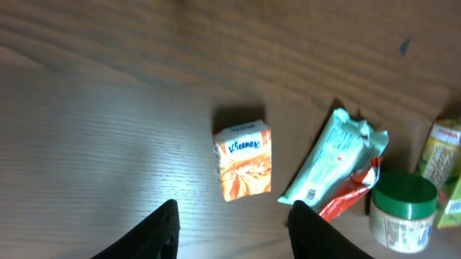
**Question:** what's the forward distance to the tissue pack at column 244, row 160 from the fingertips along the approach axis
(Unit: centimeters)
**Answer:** 11.2 cm along the approach axis.

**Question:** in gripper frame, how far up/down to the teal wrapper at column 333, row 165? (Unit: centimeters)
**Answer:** Move 7.8 cm down.

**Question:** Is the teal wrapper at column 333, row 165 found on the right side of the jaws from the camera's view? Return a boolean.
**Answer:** True

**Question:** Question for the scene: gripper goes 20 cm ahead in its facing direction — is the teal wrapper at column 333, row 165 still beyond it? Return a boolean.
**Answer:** False

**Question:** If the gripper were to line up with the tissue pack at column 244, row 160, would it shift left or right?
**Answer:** Should be right.

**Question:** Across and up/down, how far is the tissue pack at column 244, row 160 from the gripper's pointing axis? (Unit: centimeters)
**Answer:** You'd move 1.2 cm right and 4.9 cm down.

